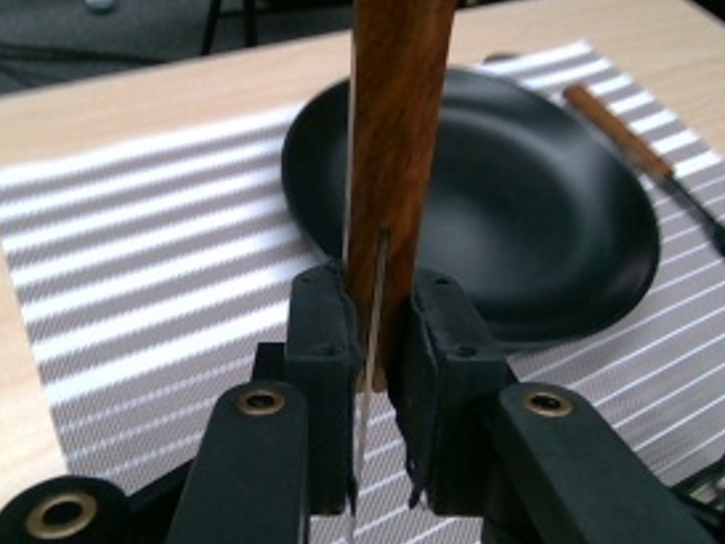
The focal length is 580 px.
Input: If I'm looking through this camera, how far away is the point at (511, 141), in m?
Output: Approximately 0.374 m.
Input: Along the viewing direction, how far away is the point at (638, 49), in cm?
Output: Approximately 50.1 cm.
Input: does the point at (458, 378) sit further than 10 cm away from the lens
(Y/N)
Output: N.
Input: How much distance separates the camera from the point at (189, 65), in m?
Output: Approximately 0.391 m.
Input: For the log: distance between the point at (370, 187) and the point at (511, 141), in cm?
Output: Approximately 31.5 cm.
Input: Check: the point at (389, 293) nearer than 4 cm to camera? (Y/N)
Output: N.
